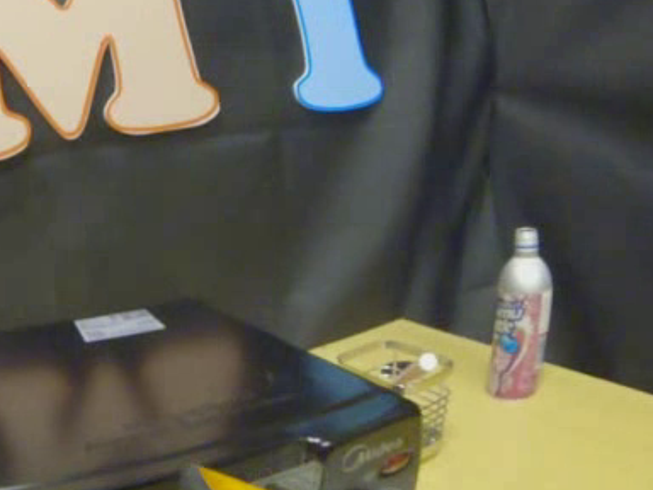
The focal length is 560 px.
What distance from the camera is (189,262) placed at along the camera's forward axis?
0.691 m

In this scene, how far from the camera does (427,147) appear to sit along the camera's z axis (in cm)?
89.9

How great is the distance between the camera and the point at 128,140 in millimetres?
625

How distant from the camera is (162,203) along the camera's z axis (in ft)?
2.165

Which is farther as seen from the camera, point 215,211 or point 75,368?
point 215,211

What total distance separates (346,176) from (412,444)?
642 mm

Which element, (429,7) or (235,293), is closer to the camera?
(235,293)

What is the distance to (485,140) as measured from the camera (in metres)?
1.033

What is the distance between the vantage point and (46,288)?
586 millimetres

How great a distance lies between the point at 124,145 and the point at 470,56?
0.690 meters

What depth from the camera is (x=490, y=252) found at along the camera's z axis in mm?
1092

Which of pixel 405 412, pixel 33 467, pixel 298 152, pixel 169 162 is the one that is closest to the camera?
pixel 33 467

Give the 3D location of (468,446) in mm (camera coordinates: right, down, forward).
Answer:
(161, 209, 506)

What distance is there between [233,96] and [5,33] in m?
0.301

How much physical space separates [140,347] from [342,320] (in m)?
0.588

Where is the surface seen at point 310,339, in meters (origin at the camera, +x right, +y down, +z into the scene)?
(-0.019, 0.155, 0.820)

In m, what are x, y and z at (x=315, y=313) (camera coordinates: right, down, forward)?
(-0.014, 0.112, 0.818)

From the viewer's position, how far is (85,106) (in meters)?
0.588

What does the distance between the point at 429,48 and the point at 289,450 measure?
0.861 meters

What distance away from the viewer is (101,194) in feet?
2.009

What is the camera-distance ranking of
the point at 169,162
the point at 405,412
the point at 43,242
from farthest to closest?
1. the point at 169,162
2. the point at 43,242
3. the point at 405,412

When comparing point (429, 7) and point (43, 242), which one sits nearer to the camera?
point (43, 242)

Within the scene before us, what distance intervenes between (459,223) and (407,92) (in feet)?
0.894
